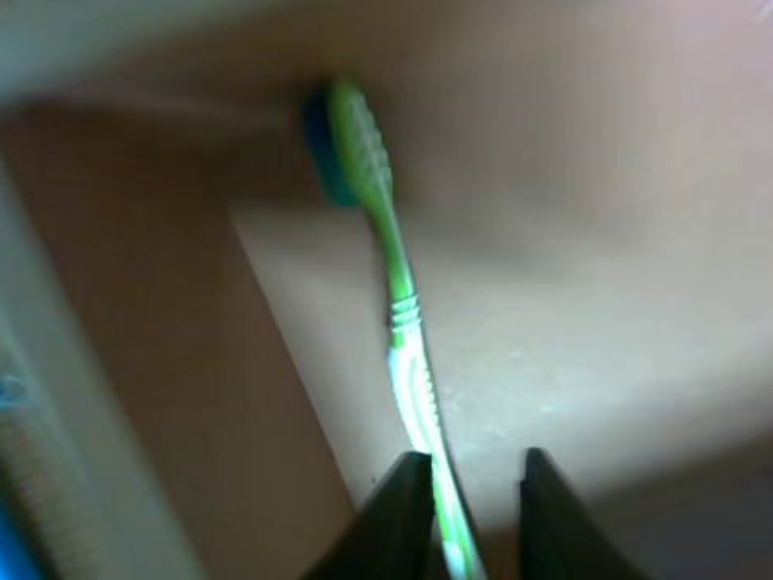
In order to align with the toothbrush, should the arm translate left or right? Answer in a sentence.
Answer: For alignment with the toothbrush, the direction of travel is left.
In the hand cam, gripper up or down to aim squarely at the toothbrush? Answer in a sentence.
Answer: Going by the hand-eye camera, the hand must shift toward the toothbrush up.
